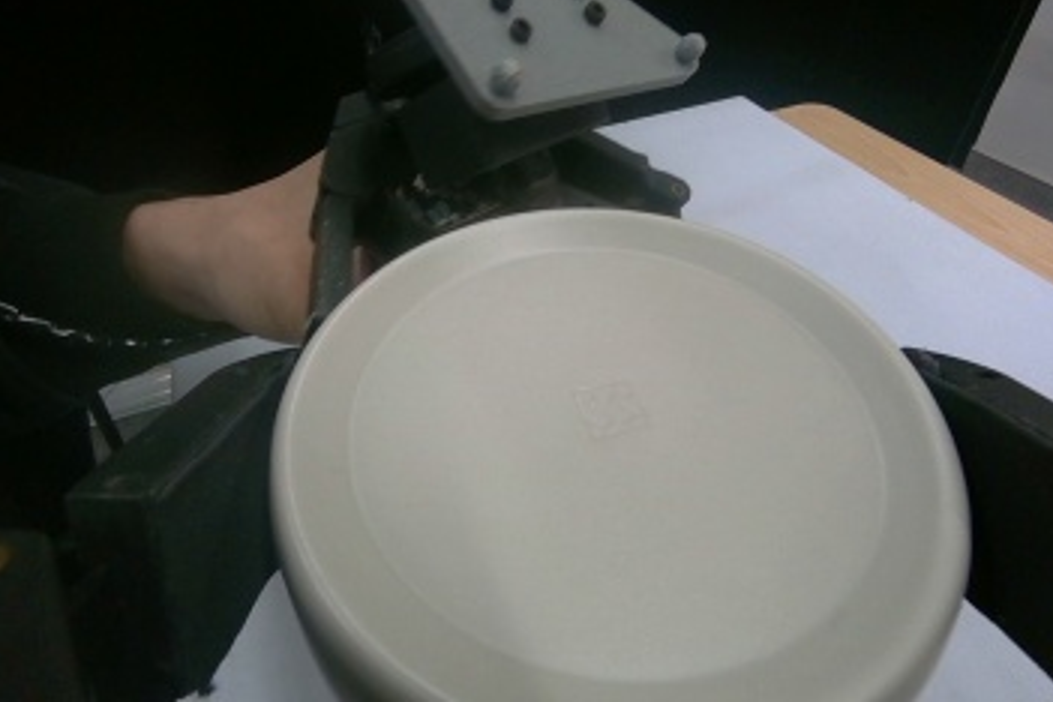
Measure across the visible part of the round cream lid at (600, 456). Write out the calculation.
Physical size: about 7.6 cm
Endpoints: (274, 456), (955, 456)
Apparent size = 955 - 274 = 681 px
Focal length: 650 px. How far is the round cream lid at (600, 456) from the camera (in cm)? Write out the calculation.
Depth = focal length * physical size / apparent size = 650 * 7.6 / 681 = 7.3 cm
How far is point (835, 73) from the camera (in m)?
1.118
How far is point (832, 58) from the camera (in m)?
1.096
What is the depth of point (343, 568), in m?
0.063
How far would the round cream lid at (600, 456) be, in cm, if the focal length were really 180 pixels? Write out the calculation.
Depth = focal length * physical size / apparent size = 180 * 7.6 / 681 = 2.0 cm
